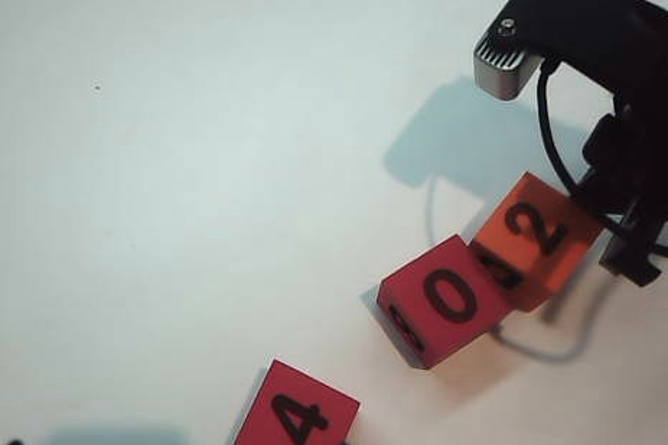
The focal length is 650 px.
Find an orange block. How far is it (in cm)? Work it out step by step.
Pixel: (535, 239)
Opposite edges: (500, 283), (569, 198)
Apparent size = √((569 − 500)² + (283 − 198)²) = 109 px
Real size ≈ 5.9 cm
Distance from the camera = focal length × real size ÷ apparent size = 650 × 5.9 ÷ 109 = 35.2 cm
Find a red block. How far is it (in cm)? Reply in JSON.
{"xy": [295, 428], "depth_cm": 34.3}
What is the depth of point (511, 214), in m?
0.357
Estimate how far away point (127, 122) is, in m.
0.483
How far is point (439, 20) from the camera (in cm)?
48.0
